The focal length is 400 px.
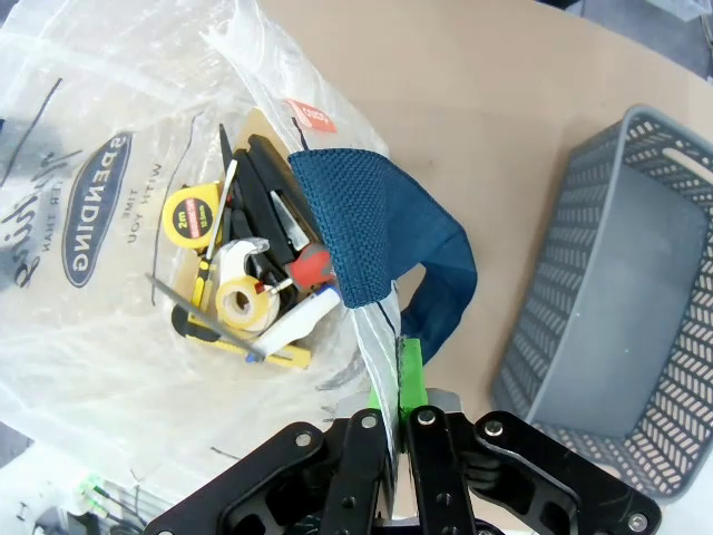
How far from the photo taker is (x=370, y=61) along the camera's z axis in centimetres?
36.9

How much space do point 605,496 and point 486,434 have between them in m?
0.036

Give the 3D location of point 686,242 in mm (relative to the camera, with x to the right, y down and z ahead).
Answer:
(376, -38, 360)

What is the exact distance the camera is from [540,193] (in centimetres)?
37.3

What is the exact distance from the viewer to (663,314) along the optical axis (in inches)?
14.55

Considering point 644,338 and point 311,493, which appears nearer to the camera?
point 311,493

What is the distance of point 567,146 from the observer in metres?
0.367

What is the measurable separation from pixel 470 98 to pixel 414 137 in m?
0.072

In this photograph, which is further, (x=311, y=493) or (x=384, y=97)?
(x=384, y=97)

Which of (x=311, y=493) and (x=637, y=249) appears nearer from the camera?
(x=311, y=493)

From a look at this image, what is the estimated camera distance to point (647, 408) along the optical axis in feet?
1.222

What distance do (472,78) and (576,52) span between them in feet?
0.440

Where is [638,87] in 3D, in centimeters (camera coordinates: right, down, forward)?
(32.0, -21.7, 35.4)

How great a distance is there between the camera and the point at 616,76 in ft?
1.165

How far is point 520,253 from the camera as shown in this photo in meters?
0.378

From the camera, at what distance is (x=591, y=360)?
14.91 inches

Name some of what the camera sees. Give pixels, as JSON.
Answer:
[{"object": "yellow tape measure", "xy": [192, 215]}]

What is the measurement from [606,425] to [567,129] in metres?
0.331
